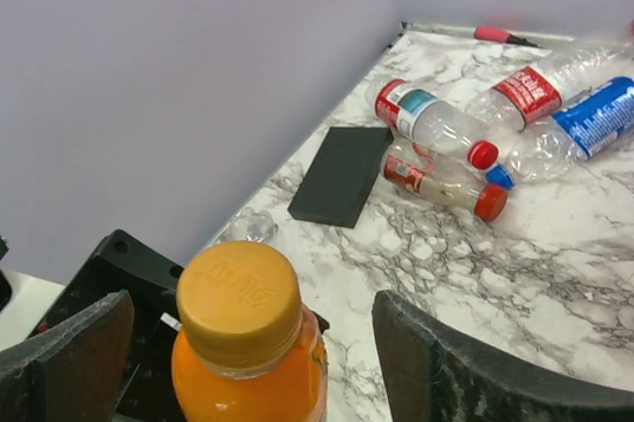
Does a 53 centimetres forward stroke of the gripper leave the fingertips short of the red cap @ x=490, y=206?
no
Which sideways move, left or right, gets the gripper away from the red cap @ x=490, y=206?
left
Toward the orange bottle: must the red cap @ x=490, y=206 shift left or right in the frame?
left
